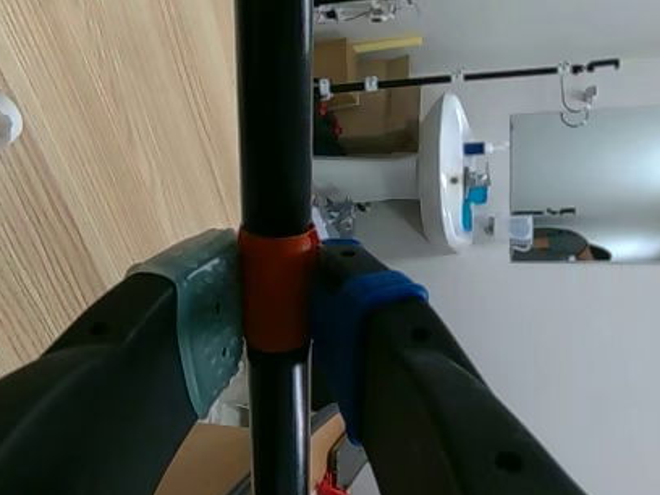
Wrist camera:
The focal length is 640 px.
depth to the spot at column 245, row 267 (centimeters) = 12
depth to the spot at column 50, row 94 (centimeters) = 36
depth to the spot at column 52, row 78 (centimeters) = 36
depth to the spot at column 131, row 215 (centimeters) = 43
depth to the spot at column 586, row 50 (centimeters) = 245
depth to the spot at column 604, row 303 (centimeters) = 235
